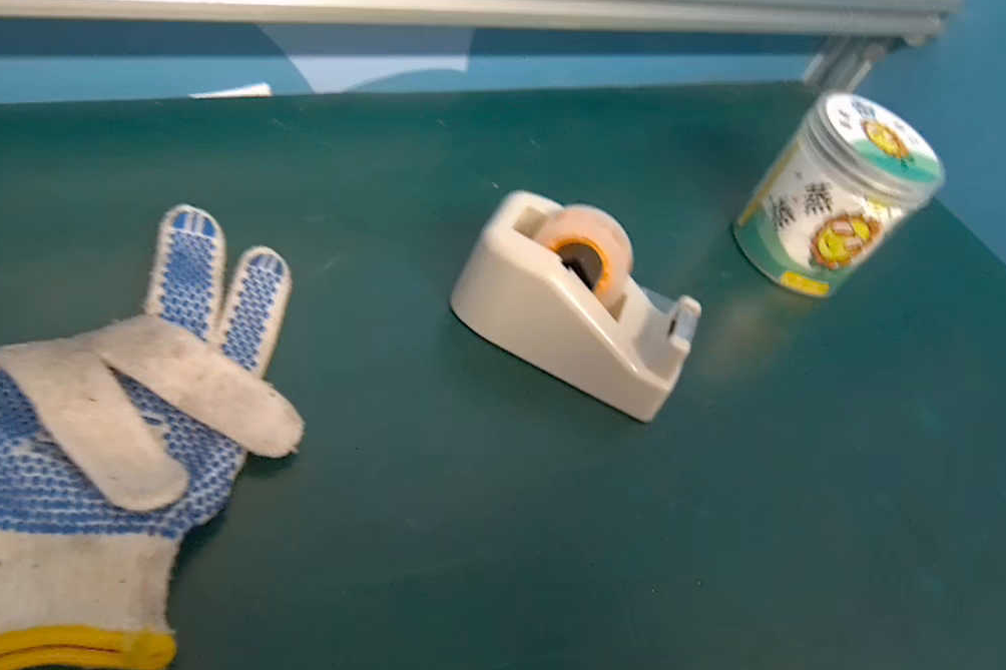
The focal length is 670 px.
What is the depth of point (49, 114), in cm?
33.0
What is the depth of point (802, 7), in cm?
50.2
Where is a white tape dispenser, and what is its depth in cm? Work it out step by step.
Position in the image: (548, 293)
Edges: (478, 241), (688, 352)
Size in pixels = sqrt((688 - 478)**2 + (352 - 241)**2) = 238 px
Physical size ~ 10.5 cm
Depth = focal length * physical size / size in pixels = 670 * 10.5 / 238 = 29.6 cm
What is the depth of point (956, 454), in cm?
36.7
